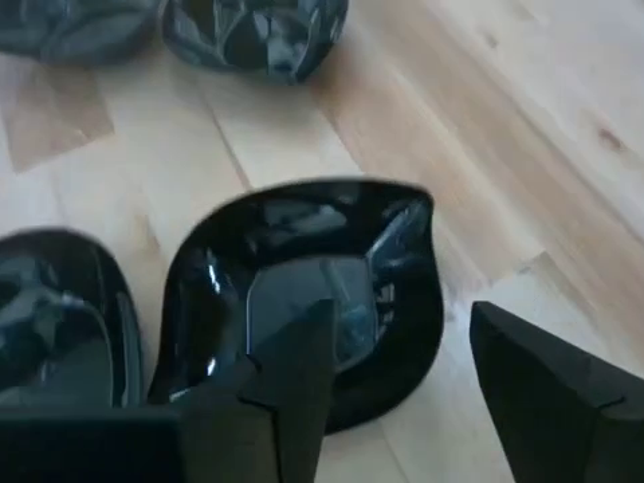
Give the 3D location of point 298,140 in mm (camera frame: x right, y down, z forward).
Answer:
(-10, -45, 197)

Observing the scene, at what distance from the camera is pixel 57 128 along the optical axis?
216 mm

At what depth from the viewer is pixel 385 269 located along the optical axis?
141 millimetres

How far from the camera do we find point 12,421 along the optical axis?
1.46 inches

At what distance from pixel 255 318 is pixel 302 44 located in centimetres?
12.2

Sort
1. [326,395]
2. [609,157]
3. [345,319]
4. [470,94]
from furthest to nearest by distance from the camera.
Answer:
[470,94]
[609,157]
[345,319]
[326,395]

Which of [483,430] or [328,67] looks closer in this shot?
[483,430]

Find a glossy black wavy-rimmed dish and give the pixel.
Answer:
(322, 290)

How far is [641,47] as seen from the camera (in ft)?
0.64

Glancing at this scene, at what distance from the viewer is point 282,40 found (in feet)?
0.63

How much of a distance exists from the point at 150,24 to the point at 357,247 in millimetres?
169

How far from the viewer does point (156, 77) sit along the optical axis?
22.3 cm

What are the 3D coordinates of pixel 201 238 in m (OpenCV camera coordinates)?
(-0.039, -0.001, 0.149)

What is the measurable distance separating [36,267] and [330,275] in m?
0.10

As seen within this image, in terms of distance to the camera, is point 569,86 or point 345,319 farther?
point 569,86

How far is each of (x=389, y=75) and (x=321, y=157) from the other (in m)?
0.06

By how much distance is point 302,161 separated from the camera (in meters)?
0.19

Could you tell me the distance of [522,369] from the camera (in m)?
0.07
